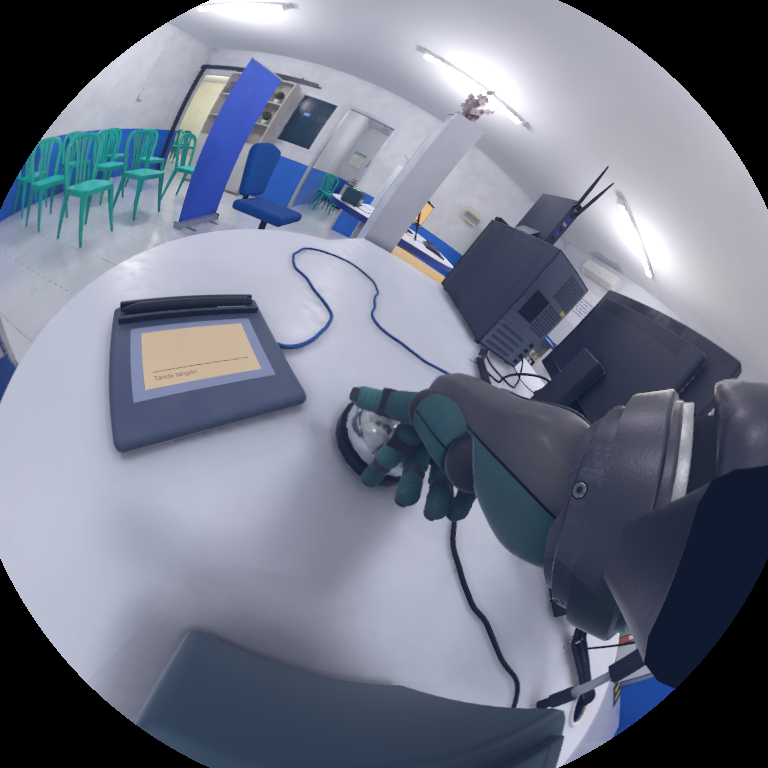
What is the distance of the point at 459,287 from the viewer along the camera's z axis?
785 millimetres

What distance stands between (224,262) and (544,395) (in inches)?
22.65

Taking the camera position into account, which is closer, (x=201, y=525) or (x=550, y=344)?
(x=201, y=525)

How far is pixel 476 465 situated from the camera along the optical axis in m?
0.069

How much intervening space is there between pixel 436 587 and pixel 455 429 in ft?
0.525

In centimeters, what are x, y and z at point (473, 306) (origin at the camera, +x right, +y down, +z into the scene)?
(25.9, -22.5, 68.3)

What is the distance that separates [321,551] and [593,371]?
17.97 inches

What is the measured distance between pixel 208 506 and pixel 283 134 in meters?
4.881

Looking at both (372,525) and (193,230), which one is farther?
(193,230)

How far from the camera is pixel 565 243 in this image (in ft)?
12.286

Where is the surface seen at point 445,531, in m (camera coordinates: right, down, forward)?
(0.055, 0.132, 0.197)

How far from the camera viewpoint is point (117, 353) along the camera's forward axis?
111mm

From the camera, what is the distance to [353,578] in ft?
0.432

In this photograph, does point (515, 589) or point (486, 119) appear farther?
point (486, 119)

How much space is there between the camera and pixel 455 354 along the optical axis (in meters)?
0.491

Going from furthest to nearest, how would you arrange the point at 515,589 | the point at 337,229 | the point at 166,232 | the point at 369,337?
the point at 337,229 → the point at 166,232 → the point at 369,337 → the point at 515,589

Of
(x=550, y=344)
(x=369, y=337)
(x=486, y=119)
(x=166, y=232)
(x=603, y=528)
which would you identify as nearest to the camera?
(x=603, y=528)

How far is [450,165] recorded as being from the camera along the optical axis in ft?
2.054

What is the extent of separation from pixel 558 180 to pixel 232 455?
399.1 centimetres

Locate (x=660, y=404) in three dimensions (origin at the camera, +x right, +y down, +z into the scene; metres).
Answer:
(0.056, 0.004, 0.029)

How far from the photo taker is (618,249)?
210.3 cm

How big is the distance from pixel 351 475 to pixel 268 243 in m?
0.421

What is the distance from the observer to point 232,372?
169mm
